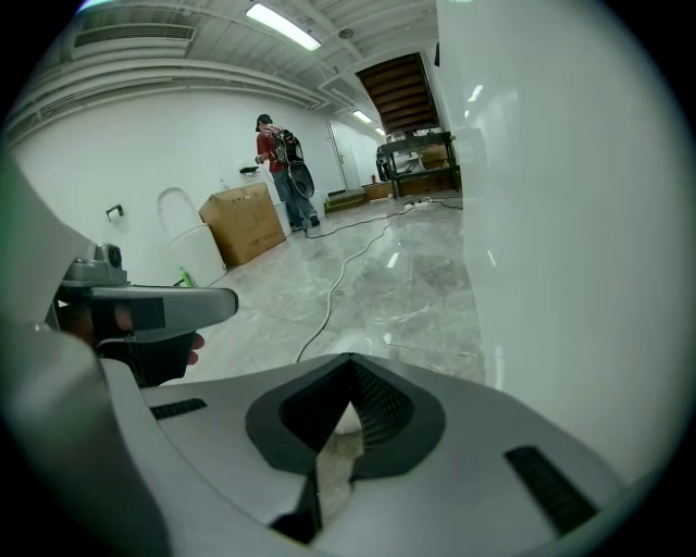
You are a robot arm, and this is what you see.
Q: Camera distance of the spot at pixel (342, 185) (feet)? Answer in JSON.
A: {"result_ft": 13.2}
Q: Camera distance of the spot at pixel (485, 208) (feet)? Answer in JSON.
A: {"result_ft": 0.7}
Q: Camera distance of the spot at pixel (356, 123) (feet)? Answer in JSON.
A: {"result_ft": 14.7}
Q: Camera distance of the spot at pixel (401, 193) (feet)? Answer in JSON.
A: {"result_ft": 8.7}
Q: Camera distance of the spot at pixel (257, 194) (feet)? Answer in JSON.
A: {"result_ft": 4.3}
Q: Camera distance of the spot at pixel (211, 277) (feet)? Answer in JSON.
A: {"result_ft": 3.5}
